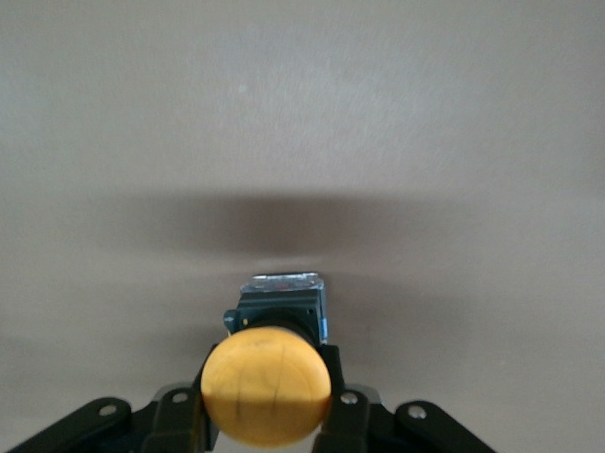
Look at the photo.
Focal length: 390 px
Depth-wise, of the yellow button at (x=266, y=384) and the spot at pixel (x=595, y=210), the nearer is the yellow button at (x=266, y=384).
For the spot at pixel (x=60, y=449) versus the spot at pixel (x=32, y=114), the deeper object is the spot at pixel (x=32, y=114).
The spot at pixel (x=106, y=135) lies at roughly 184 mm from the camera.
